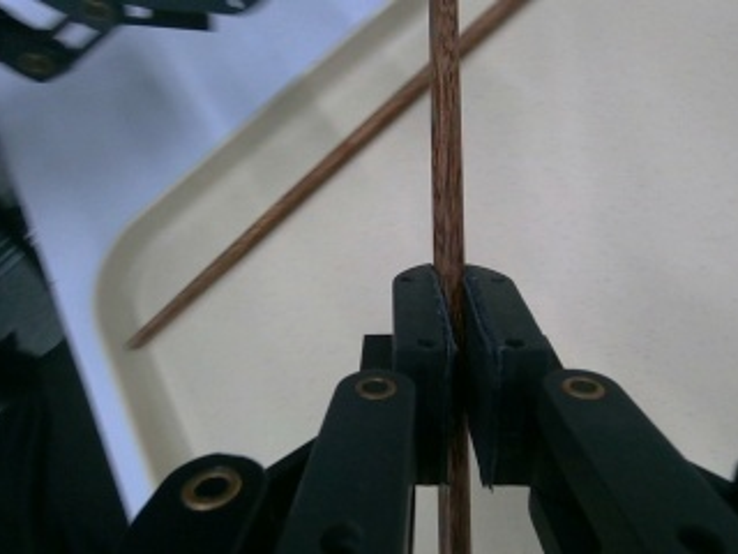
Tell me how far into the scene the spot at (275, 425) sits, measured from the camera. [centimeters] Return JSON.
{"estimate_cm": 17.5}
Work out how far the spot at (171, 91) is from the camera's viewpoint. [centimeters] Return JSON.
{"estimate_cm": 24.3}
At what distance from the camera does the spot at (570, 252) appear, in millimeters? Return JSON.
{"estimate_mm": 152}
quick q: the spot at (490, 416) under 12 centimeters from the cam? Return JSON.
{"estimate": true}
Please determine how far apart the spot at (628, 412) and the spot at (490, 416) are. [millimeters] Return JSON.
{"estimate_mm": 20}
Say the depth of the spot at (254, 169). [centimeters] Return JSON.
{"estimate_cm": 20.8}
